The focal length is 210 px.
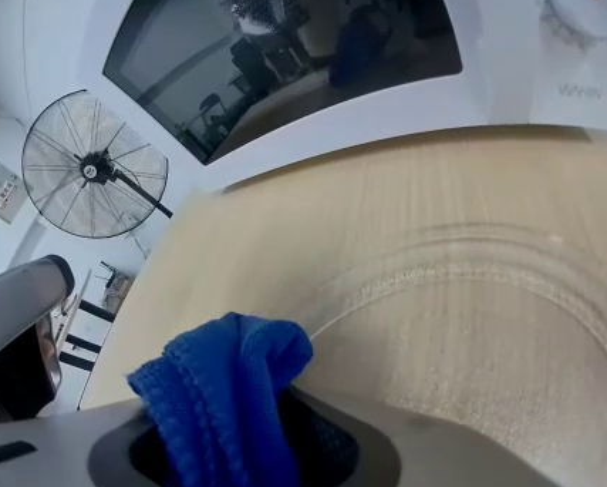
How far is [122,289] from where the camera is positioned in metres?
1.768

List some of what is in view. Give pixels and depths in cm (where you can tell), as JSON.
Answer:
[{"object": "clear glass turntable plate", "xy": [499, 351]}, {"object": "bunched blue cloth", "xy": [222, 407], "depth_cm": 5.8}]

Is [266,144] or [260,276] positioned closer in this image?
[260,276]

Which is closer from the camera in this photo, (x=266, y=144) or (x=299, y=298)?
(x=299, y=298)

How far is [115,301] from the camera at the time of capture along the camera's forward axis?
166.7 centimetres

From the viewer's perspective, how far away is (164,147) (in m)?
0.233

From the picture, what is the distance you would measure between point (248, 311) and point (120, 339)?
260 millimetres

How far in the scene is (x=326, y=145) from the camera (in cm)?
19.5

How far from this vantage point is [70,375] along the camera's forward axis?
120.0 cm

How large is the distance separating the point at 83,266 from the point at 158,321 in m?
2.508

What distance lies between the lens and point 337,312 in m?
0.120

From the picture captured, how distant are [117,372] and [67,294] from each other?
0.235m

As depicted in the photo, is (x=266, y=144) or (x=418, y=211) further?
(x=266, y=144)

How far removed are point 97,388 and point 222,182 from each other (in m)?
0.374

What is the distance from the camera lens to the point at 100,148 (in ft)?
2.902

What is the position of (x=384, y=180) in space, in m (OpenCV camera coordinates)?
(0.063, -0.049, 0.169)

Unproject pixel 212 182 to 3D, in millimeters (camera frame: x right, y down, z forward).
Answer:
(-120, -86, 277)

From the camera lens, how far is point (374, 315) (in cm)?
11.1
